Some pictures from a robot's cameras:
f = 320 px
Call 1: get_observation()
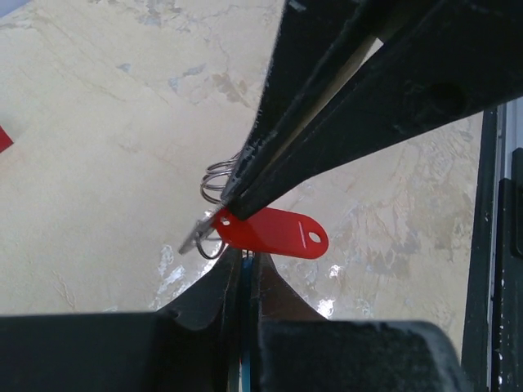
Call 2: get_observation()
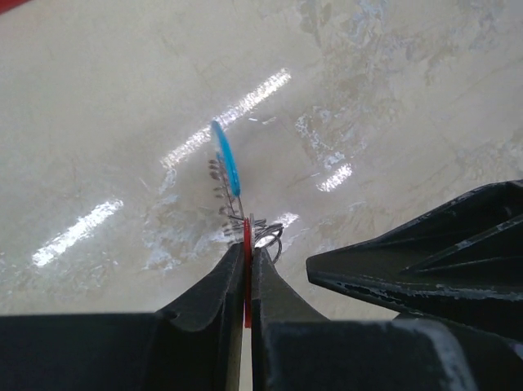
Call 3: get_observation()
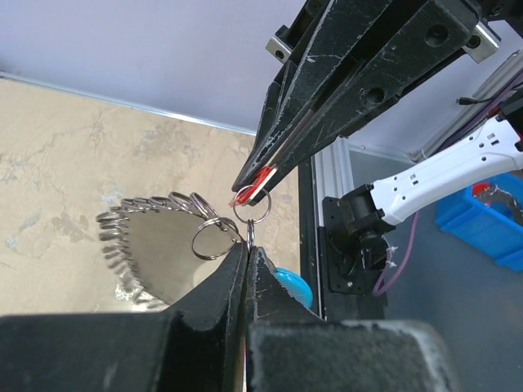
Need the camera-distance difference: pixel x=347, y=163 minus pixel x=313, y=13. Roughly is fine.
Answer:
58 cm
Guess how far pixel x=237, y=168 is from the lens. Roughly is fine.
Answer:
65 cm
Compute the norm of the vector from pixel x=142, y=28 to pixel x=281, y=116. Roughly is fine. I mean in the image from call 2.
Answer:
18 cm
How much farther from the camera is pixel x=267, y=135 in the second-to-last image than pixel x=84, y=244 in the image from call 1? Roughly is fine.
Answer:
6 cm
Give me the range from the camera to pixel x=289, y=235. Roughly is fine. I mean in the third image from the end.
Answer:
12 cm
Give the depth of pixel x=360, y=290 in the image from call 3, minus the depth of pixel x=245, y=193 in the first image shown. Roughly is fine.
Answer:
46 cm
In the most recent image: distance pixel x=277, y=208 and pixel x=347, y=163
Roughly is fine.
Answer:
23 cm
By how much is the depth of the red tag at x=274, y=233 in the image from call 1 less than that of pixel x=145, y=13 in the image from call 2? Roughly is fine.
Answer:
21 cm
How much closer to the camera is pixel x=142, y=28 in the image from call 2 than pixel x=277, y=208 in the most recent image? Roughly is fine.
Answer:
30 cm
